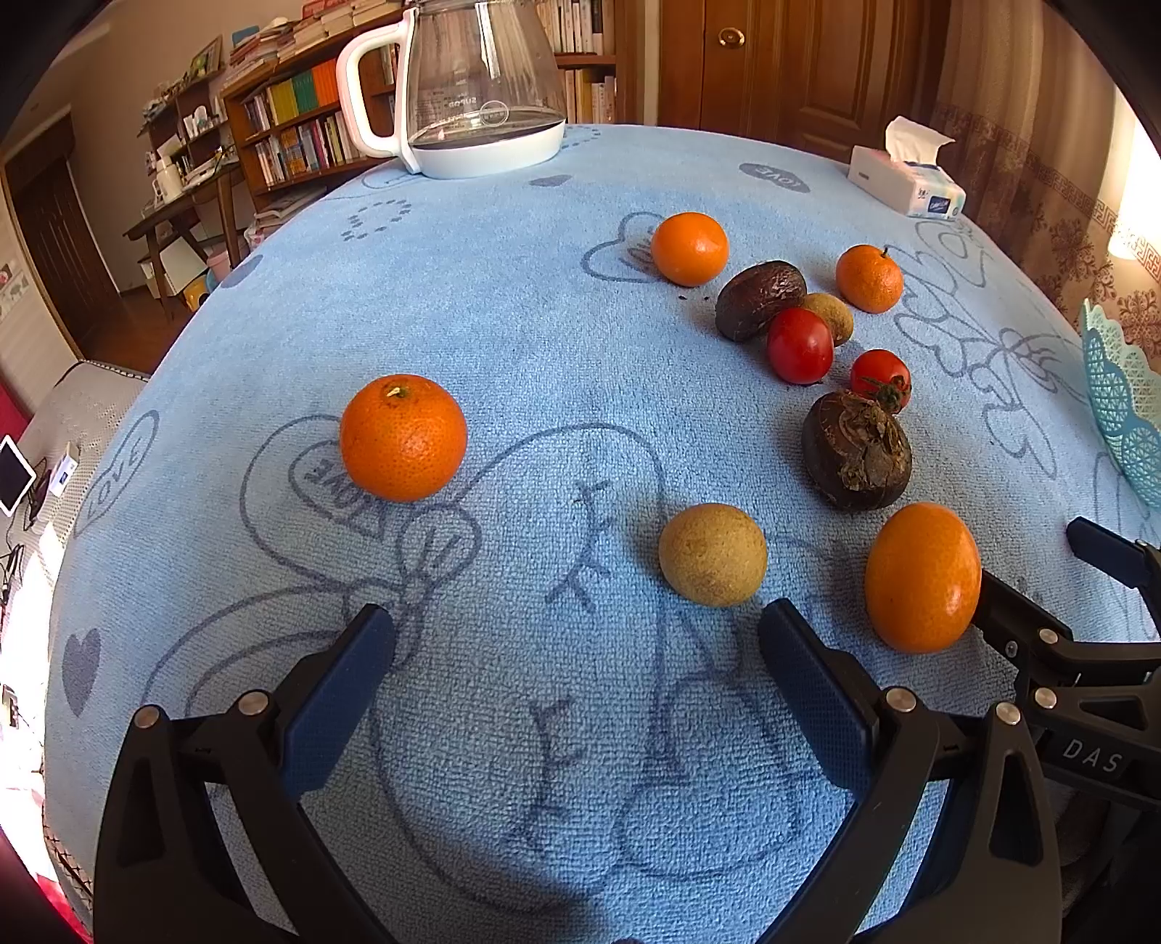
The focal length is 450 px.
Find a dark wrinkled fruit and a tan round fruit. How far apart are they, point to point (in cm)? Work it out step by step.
Dark wrinkled fruit: at (856, 450), depth ≈ 11.8 cm
Tan round fruit: at (711, 549), depth ≈ 10.1 cm
Difference in the image plane ≈ 6.0 cm
Depth difference = 11.8 - 10.1 = 1.7 cm
Total distance = √(difference in the image plane² + depth difference²) = √(6.0² + 1.7²) = 6.2 cm
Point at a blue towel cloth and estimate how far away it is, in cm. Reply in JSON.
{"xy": [578, 755], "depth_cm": 8.9}
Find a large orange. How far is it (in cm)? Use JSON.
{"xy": [400, 430], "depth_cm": 11.4}
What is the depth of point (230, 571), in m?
0.11
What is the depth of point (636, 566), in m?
0.12
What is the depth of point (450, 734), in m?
0.09
